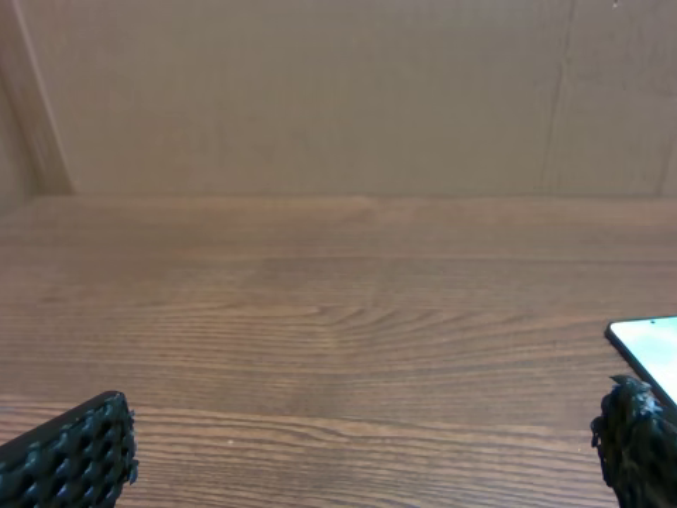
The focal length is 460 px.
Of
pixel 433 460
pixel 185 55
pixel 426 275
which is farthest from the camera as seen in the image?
pixel 185 55

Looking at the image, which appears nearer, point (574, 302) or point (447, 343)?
point (447, 343)

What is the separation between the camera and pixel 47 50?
1.944 ft

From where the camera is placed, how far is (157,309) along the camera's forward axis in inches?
16.88

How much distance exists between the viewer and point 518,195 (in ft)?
1.957

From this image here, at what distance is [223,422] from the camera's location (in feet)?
1.015

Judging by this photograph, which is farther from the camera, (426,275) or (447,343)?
(426,275)

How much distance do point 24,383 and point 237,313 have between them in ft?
0.550

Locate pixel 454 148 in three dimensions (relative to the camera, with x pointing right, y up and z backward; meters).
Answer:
(0.149, 0.135, -0.582)

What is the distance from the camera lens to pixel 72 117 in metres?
0.633

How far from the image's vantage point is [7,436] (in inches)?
12.33

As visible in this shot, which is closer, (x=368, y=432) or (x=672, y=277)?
(x=368, y=432)

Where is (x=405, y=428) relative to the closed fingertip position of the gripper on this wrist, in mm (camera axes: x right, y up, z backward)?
(41, -79, -199)

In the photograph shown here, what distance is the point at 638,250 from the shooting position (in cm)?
45.9

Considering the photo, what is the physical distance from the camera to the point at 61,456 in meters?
0.071

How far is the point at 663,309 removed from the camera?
1.236 feet

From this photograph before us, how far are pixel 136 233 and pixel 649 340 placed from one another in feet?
1.792

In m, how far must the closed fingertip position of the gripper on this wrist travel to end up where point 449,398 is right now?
0.238

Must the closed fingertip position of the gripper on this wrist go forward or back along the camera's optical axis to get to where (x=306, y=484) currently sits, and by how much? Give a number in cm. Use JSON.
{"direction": "forward", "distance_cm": 17.1}

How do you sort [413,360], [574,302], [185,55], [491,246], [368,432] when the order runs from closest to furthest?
[368,432] < [413,360] < [574,302] < [491,246] < [185,55]

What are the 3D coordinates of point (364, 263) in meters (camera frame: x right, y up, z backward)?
(0.027, -0.009, -0.473)

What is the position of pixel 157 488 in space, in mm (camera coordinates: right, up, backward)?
(-107, -139, -272)

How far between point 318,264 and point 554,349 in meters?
0.237

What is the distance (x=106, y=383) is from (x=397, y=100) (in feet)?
1.425

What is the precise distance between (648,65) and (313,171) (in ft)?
1.366

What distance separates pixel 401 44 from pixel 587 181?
293 mm

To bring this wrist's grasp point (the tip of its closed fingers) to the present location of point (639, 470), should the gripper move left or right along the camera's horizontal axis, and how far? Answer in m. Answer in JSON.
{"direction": "right", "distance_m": 0.053}
